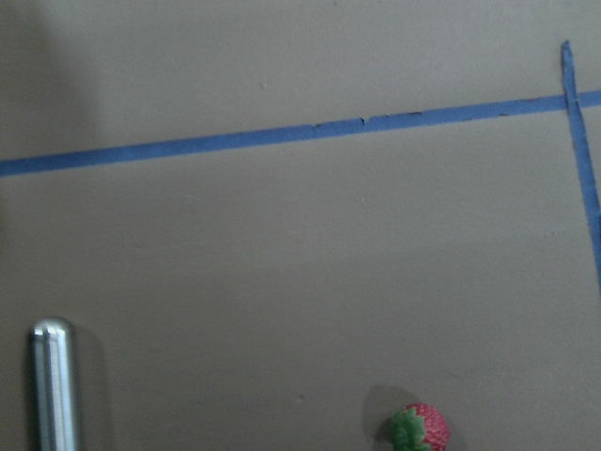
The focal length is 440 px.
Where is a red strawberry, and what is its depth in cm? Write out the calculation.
Position in the image: (418, 427)
Edge pixels: (392, 427), (448, 427)
Span in the image = 448 - 392 = 56 px
Physical span: about 3.1 cm
Depth = focal length * physical span / span in the image = 440 * 3.1 / 56 = 24.4 cm
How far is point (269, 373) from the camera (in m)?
0.259
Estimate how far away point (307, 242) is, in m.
0.266
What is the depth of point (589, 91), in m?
0.278
